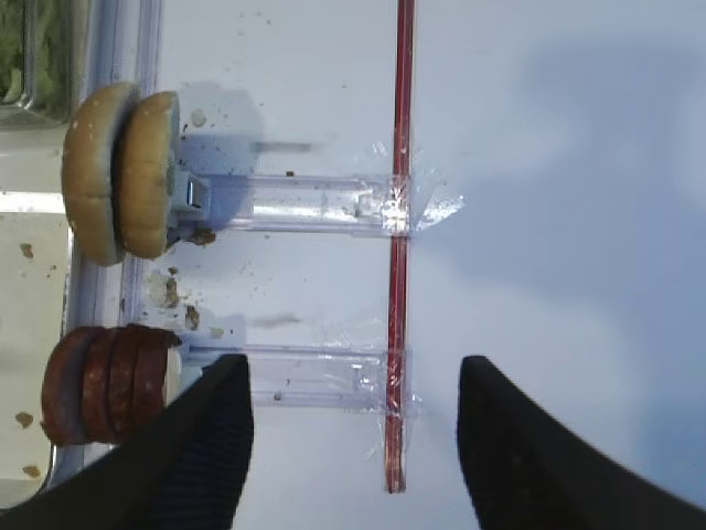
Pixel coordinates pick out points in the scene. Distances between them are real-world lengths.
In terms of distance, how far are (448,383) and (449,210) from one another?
0.349 ft

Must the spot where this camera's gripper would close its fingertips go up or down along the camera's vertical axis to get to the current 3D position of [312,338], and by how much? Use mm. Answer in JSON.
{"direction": "down", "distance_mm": 23}

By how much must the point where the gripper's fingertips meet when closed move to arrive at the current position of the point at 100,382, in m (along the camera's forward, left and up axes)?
(0.153, 0.128, -0.034)

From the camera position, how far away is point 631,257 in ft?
1.082

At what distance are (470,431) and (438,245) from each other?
0.763ft

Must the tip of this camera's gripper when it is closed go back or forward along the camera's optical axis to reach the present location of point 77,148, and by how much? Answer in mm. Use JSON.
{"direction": "forward", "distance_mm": 126}

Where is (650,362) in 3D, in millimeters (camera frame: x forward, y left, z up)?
(324, -176, -68)

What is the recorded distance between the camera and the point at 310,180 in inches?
13.46

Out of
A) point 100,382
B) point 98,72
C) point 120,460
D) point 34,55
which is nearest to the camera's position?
point 120,460

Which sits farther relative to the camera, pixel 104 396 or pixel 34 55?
pixel 34 55

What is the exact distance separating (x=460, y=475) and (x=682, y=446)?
0.131m

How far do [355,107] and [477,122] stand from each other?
0.077m

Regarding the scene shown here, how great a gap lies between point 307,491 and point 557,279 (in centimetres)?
19.8

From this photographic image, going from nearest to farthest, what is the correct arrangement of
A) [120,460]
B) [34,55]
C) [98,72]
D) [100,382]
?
[120,460], [100,382], [34,55], [98,72]

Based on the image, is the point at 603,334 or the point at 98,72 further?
the point at 98,72

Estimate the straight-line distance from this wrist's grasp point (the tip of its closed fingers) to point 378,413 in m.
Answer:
0.220

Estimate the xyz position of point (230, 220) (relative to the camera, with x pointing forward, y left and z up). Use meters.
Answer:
(0.342, 0.080, 0.018)

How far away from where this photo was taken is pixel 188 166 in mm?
346

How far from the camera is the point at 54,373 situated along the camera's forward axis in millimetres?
262

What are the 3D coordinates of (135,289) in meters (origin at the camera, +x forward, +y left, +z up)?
(0.340, 0.139, -0.026)

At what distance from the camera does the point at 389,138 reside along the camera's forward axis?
0.342m

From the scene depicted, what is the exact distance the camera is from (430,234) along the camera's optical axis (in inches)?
13.23

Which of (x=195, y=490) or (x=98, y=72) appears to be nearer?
(x=195, y=490)

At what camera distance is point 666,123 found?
336 millimetres

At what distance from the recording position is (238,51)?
1.152 ft

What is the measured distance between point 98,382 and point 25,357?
10.1 cm

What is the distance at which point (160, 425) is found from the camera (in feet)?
0.286
